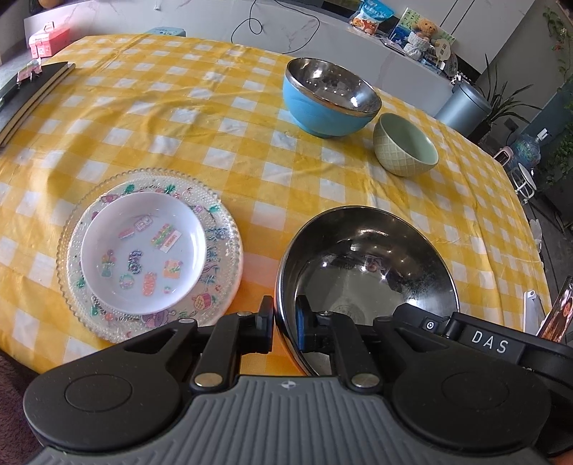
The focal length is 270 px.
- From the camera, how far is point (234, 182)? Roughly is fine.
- 25 centimetres from the camera.
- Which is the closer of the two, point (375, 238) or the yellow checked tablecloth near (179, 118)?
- Looks like point (375, 238).
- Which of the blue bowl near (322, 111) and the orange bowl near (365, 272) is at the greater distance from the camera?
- The blue bowl lies farther out.
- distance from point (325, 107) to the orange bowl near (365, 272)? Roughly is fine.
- Close to 18 centimetres.
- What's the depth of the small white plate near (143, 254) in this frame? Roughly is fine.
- The depth is 18 centimetres.
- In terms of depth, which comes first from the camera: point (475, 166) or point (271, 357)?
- Closer: point (271, 357)
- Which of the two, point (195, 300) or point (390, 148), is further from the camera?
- Point (390, 148) lies farther out.
